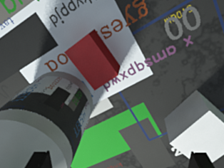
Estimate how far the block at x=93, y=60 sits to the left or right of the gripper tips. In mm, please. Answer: 22 mm left.
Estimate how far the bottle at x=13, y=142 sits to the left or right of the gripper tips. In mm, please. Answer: 60 mm left.
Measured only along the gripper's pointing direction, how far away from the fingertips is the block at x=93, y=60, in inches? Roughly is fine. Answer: 4 in.
